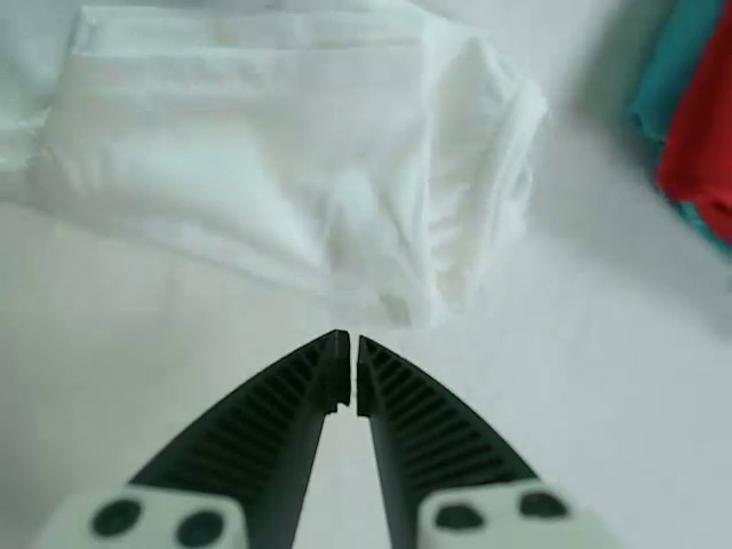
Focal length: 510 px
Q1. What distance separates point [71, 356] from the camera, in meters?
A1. About 0.189 m from the camera.

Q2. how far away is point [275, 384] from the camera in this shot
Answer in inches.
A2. About 4.3 in from the camera.

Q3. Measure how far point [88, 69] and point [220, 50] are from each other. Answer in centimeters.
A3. They're about 4.3 cm apart.

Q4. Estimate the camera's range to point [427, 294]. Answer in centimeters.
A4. I'd say 19.7 cm.

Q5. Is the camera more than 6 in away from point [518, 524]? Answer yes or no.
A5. no

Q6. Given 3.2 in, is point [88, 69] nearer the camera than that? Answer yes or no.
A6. no

